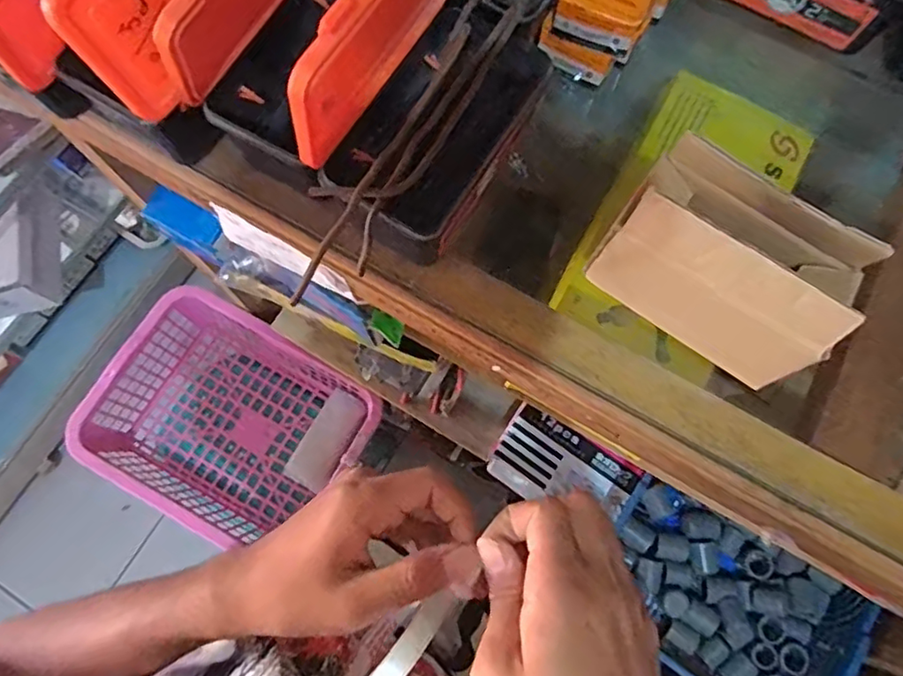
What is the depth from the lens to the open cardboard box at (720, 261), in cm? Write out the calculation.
Opposite edges: (633, 197), (850, 335)
Real size parallel to the image plane ≈ 14.0 cm
Size in the image = √((850 - 633)² + (335 - 197)²) = 257 px
Focal length ≈ 590 px
Distance from the camera = focal length · real size / size in the image = 590 · 14.0 / 257 = 32.1 cm
